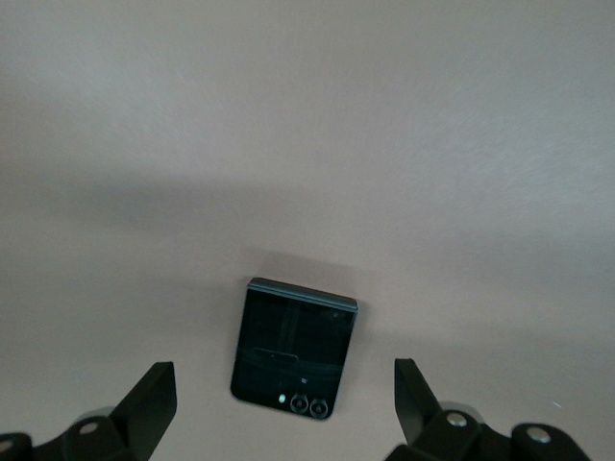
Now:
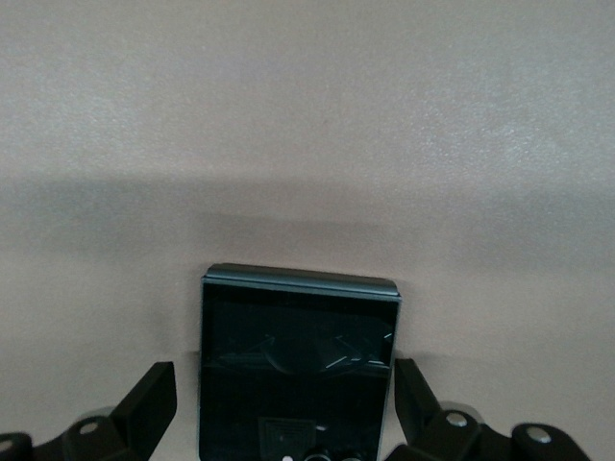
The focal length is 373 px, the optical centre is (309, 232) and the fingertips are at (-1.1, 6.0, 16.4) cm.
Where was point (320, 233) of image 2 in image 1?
[315, 267]
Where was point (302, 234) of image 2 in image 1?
[305, 266]
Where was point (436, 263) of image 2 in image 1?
[381, 292]
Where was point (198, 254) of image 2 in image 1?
[243, 270]
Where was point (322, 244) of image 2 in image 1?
[316, 273]
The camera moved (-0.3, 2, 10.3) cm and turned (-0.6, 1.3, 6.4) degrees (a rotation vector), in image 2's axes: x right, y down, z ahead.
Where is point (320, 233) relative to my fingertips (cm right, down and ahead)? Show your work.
In image 1: (315, 267)
Lens distortion: small
Corrected for the turn = (315, 267) rotated by (0.6, -1.3, -6.4) degrees = (310, 263)
Shift in y = 263 − 233 = 30 px
Pixels from centre = 263 − 232 = 31 px
Depth = (focal length × move down − pixels from centre × move ahead) / shift = (373 × 2 − 31 × 10.3) / 30 = (746 − 319.3) / 30 = 426.7 / 30 = 14.2 cm
Right of the camera = (x − centre x) × depth / focal length = (320 − 309) × 14.2 / 373 = 0.4 cm
Down from the camera = (y − centre y) × depth / focal length = (233 − 232) × 14.2 / 373 = 0.0 cm
From the fingertips = (right, down, depth) − fingertips = (0.4, 0.0, 14.2) − (-1.1, 6.0, 16.4) = (1.5, -6.0, -2.2) cm
Between the fingers? no
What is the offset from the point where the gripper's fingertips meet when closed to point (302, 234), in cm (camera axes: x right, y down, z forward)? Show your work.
In image 1: (305, 266)
Lens distortion: small
Corrected for the turn = (305, 266) rotated by (0.6, -1.3, -6.4) degrees = (300, 263)
Shift in y = 263 − 234 = 29 px
Pixels from centre = 263 − 232 = 31 px
Depth = (focal length × move down − pixels from centre × move ahead) / shift = (373 × 2 − 31 × 10.3) / 29 = (746 − 319.3) / 29 = 426.7 / 29 = 14.7 cm
Right of the camera = (x − centre x) × depth / focal length = (302 − 309) × 14.7 / 373 = -0.3 cm
Down from the camera = (y − centre y) × depth / focal length = (234 − 232) × 14.7 / 373 = 0.1 cm
From the fingertips = (right, down, depth) − fingertips = (-0.3, 0.1, 14.7) − (-1.1, 6.0, 16.4) = (0.8, -5.9, -1.7) cm
Between the fingers? no
